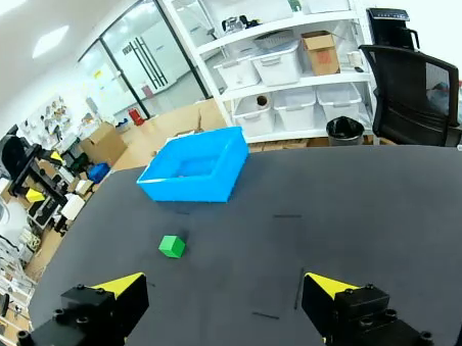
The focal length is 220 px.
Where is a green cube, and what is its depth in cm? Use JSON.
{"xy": [172, 246], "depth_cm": 35.2}
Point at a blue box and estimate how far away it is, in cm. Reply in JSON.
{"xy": [196, 178], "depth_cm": 38.5}
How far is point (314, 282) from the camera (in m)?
0.10
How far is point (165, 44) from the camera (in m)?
2.76
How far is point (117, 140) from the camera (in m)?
3.04
